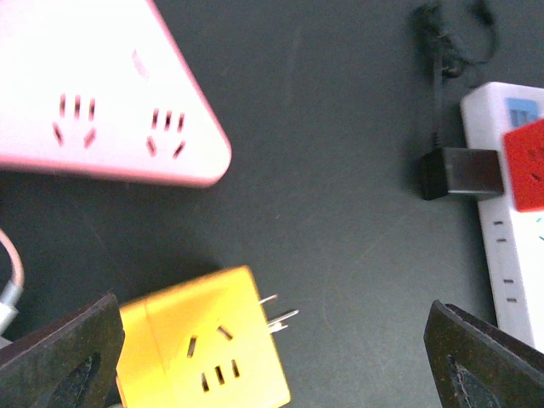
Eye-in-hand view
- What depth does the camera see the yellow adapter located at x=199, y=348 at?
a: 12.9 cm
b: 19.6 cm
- a
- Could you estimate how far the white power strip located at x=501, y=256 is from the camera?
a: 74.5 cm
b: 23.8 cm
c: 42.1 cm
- b
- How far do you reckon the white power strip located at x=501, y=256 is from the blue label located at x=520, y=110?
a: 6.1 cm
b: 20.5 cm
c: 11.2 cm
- c
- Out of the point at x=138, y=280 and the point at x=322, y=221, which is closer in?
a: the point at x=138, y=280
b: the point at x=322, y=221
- a
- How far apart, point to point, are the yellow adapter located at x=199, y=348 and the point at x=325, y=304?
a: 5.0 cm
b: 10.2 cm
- b
